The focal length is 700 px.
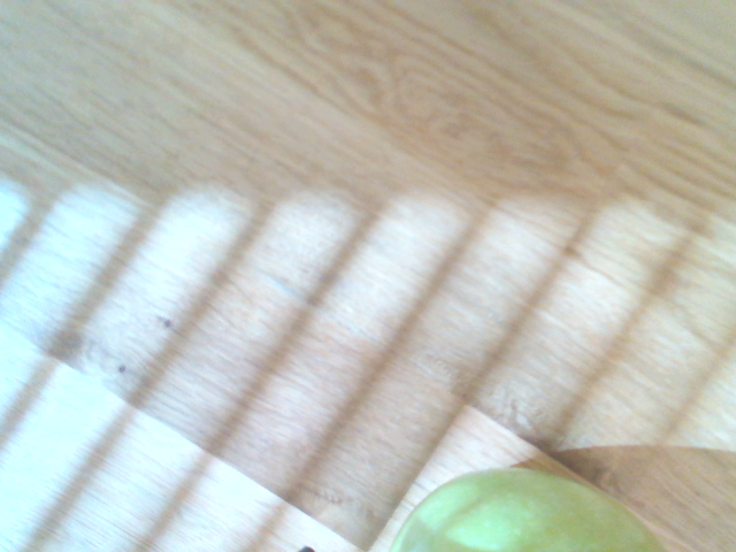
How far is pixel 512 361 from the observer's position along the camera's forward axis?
0.508ft

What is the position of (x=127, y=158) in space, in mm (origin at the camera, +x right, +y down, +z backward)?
(-54, -25, -155)

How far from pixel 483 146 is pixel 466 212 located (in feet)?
0.049

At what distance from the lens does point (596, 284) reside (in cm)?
15.4

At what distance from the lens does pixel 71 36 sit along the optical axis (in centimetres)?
15.5

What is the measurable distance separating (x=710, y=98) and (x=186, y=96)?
4.51 inches

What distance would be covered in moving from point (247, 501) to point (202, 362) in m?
0.033

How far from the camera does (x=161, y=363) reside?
6.14 inches

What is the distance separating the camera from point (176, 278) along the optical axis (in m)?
0.155

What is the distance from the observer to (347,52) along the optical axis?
15.4cm

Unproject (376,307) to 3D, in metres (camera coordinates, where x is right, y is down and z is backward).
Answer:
(0.002, 0.009, -0.155)

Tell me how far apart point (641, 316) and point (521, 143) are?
46 mm

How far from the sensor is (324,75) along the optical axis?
0.154 meters

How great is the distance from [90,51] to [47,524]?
106 millimetres

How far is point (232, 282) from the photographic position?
0.155 m

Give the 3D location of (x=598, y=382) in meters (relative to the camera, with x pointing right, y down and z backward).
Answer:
(0.051, 0.025, -0.155)

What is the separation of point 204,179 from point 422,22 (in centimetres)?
5.9

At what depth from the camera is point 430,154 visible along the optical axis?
0.154 meters
